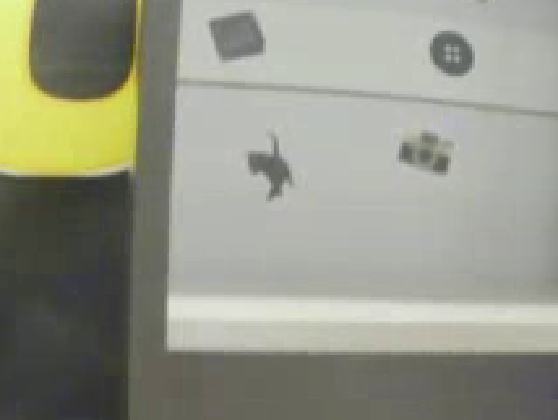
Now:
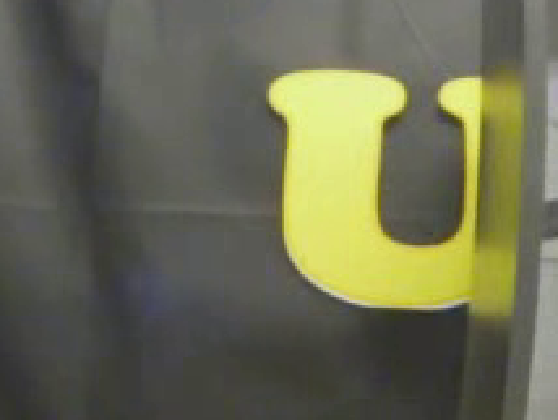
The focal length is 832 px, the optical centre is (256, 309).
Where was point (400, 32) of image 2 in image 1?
out of view
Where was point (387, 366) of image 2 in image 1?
[44, 258]
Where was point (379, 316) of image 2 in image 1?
[29, 189]
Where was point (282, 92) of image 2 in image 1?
out of view
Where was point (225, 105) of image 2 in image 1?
out of view
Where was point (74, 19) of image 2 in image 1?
out of view
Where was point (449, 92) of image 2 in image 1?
out of view
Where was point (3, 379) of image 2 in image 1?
out of view
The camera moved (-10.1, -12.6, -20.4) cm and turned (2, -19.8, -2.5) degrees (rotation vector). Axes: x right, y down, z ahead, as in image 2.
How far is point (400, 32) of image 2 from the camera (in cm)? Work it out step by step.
In image 1: out of view, so can't triangulate
Depth ≈ 111.5 cm
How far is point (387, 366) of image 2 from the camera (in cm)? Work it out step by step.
In image 1: (44, 258)
Lens distortion: too large to triangulate
Depth ≈ 107.7 cm
